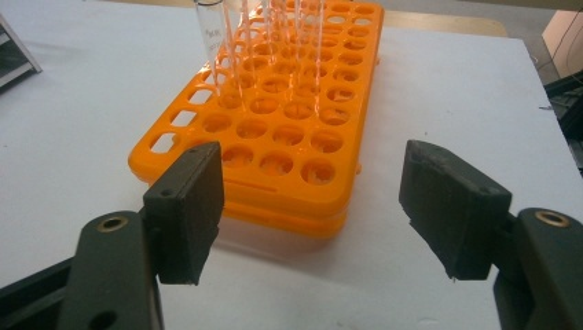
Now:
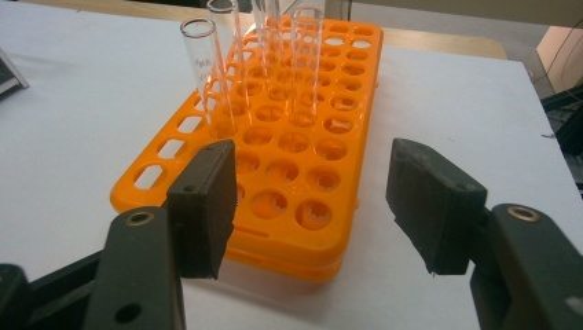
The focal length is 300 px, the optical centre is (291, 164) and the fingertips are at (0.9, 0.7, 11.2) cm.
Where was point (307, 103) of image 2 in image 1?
[311, 76]
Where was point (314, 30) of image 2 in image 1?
[316, 10]
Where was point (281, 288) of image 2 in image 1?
[287, 246]
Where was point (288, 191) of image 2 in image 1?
[293, 152]
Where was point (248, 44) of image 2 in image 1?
[253, 24]
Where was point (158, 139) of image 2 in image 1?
[171, 110]
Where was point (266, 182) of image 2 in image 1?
[272, 144]
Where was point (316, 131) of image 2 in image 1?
[320, 100]
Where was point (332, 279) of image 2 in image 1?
[335, 237]
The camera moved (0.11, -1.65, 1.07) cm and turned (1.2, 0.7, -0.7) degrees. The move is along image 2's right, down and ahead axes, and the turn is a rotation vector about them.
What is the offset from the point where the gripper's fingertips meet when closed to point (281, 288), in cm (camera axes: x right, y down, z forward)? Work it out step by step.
In image 1: (287, 246)
Lens distortion: small
Corrected for the turn = (287, 246) rotated by (-1.2, -0.7, 0.7) degrees = (282, 253)
Parallax in y = 253 - 288 = -35 px
Pixels from centre = 253 - 164 = 89 px
Depth = (focal length × move down - pixels from centre × move ahead) / parallax = (300 × (-1.65) - 89 × 1.07) / (-35) = (-495 - 95.23) / (-35) = -590.23 / (-35) = 16.9 cm
Right of the camera = (x - centre x) × depth / focal length = (281 - 291) × 16.9 / 300 = -0.6 cm
Down from the camera = (y - centre y) × depth / focal length = (288 - 164) × 16.9 / 300 = 7.0 cm
From the fingertips = (right, down, depth) - fingertips = (-0.6, 7.0, 16.9) - (0.9, 0.7, 11.2) = (-1.5, 6.3, 5.7) cm
Between the fingers? no
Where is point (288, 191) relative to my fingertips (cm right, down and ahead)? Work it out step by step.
In image 1: (293, 152)
Lens distortion: small
Corrected for the turn = (293, 152) rotated by (-1.2, -0.7, 0.7) degrees = (289, 158)
Parallax in y = 158 - 191 = -33 px
Pixels from centre = 158 - 164 = -6 px
Depth = (focal length × move down - pixels from centre × move ahead) / parallax = (300 × (-1.65) - (-6) × 1.07) / (-33) = (-495 - (-6.42)) / (-33) = -488.58 / (-33) = 14.8 cm
Right of the camera = (x - centre x) × depth / focal length = (288 - 291) × 14.8 / 300 = -0.1 cm
Down from the camera = (y - centre y) × depth / focal length = (191 - 164) × 14.8 / 300 = 1.3 cm
From the fingertips = (right, down, depth) - fingertips = (-0.1, 1.3, 14.8) - (0.9, 0.7, 11.2) = (-1.0, 0.6, 3.6) cm
Between the fingers? no
